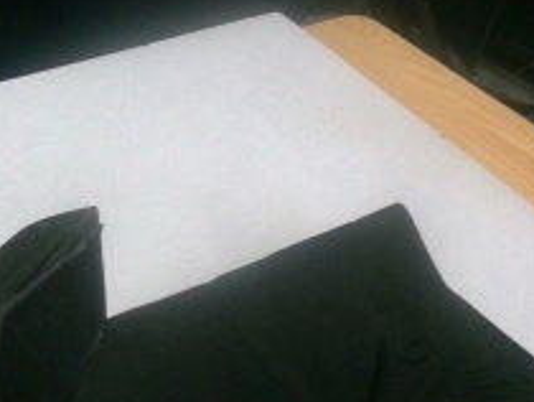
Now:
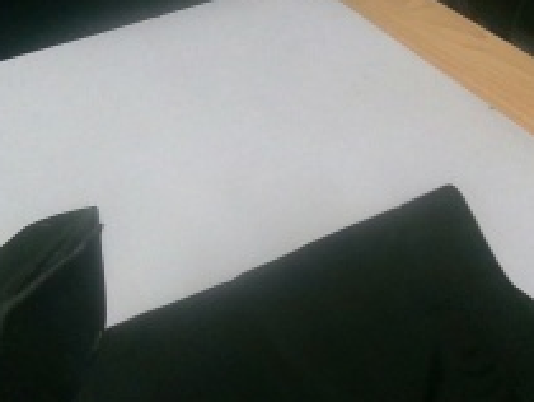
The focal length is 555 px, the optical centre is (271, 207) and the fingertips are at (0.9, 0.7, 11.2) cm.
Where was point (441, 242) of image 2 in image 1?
[390, 253]
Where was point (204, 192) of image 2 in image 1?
[186, 204]
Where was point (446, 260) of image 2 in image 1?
[394, 269]
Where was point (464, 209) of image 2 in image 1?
[410, 225]
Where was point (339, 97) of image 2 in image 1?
[307, 124]
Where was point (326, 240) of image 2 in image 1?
[292, 249]
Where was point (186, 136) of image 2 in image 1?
[171, 154]
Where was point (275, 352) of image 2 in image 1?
[247, 344]
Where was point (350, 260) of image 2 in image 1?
[312, 267]
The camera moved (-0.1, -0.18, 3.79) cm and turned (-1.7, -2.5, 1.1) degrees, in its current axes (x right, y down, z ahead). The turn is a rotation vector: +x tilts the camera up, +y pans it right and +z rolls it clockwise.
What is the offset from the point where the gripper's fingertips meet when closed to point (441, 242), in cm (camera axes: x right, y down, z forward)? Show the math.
Same point in image 1: (390, 253)
Lens distortion: small
With the camera's turn undone = (390, 253) rotated by (1.7, 2.5, -1.1) degrees = (416, 234)
Disparity in x = 416 - 441 = -25 px
Pixels from centre = 416 - 271 = 145 px
Depth = (focal length * move right - pixels from centre * move ahead) / disparity = (555 * (-0.1) - 145 * 3.79) / (-25) = (-55.5 - 549.55) / (-25) = -605.05 / (-25) = 24.2 cm
Right of the camera = (x - centre x) * depth / focal length = (441 - 271) * 24.2 / 555 = 7.4 cm
Down from the camera = (y - centre y) * depth / focal length = (242 - 207) * 24.2 / 555 = 1.5 cm
Offset = (right, down, depth) - fingertips = (7.4, 1.5, 24.2) - (0.9, 0.7, 11.2) = (6.5, 0.8, 13.0) cm
Between the fingers? no
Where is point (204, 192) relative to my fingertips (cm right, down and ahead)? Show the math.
Same point in image 1: (186, 204)
Lens distortion: small
With the camera's turn undone = (186, 204) rotated by (1.7, 2.5, -1.1) degrees = (210, 189)
Disparity in x = 210 - 204 = 6 px, too small to triangulate
Depth: about 27.4 cm
Right of the camera = (x - centre x) * depth / focal length = (204 - 271) * 27.4 / 555 = -3.3 cm
Down from the camera = (y - centre y) * depth / focal length = (192 - 207) * 27.4 / 555 = -0.7 cm
Offset = (right, down, depth) - fingertips = (-3.3, -0.7, 27.4) - (0.9, 0.7, 11.2) = (-4.2, -1.4, 16.2) cm
Between the fingers? no
